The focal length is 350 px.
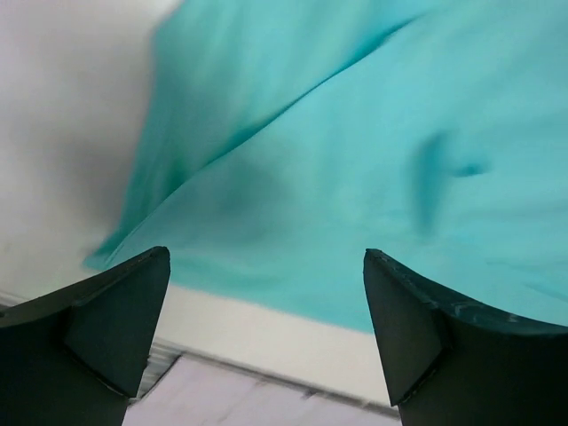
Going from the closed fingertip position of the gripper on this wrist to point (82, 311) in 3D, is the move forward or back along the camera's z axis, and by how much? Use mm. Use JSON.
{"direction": "back", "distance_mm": 64}

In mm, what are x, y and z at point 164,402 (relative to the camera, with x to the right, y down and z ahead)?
(-115, 191, 354)

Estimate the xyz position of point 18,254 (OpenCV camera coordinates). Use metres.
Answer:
(-0.180, 0.026, 0.239)

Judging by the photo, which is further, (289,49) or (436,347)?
(289,49)

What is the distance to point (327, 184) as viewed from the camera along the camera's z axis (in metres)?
0.25

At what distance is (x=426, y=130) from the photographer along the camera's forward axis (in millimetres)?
241

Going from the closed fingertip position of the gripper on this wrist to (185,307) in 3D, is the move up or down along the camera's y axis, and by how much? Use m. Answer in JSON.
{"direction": "down", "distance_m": 0.060}

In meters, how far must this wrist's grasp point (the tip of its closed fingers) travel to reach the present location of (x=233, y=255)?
0.12

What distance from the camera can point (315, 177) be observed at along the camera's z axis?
0.25 m

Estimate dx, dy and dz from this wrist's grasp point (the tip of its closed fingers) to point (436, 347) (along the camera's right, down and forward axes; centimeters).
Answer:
(4.2, 1.4, -7.0)

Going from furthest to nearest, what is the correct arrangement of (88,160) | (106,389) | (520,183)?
1. (520,183)
2. (88,160)
3. (106,389)

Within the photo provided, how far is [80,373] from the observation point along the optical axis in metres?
0.09

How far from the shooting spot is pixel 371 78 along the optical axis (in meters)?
0.22

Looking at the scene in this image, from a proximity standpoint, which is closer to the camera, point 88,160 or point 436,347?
point 436,347

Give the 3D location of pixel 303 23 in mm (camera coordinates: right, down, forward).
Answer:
(14, -108, 194)

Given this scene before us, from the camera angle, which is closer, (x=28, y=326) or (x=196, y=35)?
(x=28, y=326)

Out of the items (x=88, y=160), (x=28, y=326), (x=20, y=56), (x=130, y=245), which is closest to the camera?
(x=28, y=326)

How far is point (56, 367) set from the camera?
75mm

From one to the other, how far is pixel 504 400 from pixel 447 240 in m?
0.27

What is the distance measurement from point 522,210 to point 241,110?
0.26m

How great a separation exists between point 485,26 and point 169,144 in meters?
0.21

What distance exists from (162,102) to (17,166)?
0.320ft

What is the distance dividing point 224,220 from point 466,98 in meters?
0.19

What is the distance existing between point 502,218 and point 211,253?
0.828 feet

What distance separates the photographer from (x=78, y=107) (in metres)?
0.20

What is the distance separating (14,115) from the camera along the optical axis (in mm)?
194

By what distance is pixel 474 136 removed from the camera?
25.2 cm
